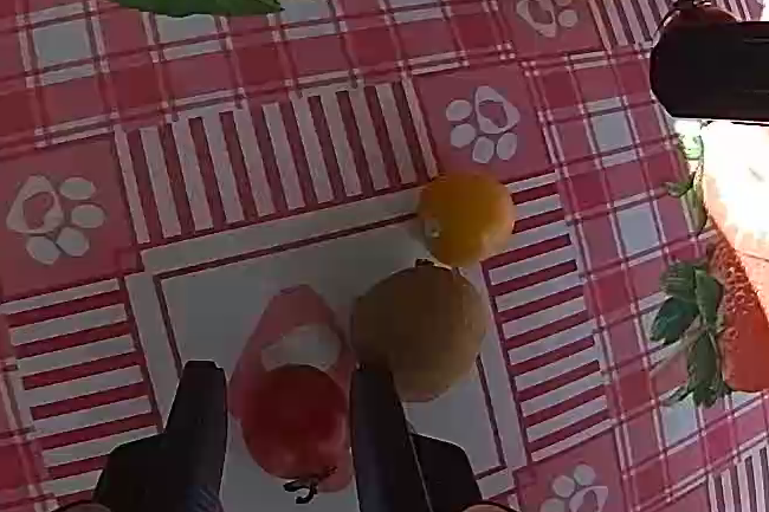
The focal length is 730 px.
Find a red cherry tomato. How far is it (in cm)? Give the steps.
Pixel: (290, 425)
Edges: (260, 465), (338, 386)
Apparent span = sqrt((338 - 260)^2 + (465 - 386)^2) = 111 px
Physical span: about 2.3 cm
Distance = focal length * physical span / apparent span = 730 * 2.3 / 111 = 15.1 cm
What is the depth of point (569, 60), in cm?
17.4
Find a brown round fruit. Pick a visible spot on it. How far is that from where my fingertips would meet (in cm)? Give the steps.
Where the fingertips would meet: at (286, 384), depth: about 13.1 cm
Brown round fruit: at (421, 324), depth: about 13.7 cm
Forward = object depth - fingertip depth = 13.7 - 13.1 = 0.6 cm
Right of the fingertips: about 2.6 cm
Down from the fingertips: about -1.0 cm
Total distance = sqrt(forward^2 + right^2 + down^2) = sqrt(0.6^2 + 2.6^2 + (-1.0)^2) = 2.8 cm
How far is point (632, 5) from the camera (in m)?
0.183
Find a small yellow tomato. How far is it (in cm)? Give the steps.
Pixel: (467, 216)
Edges: (421, 227), (514, 204)
Apparent span = sqrt((514 - 421)^2 + (227 - 204)^2) = 96 px
Physical span: about 2.0 cm
Distance = focal length * physical span / apparent span = 730 * 2.0 / 96 = 15.2 cm
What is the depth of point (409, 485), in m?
0.086
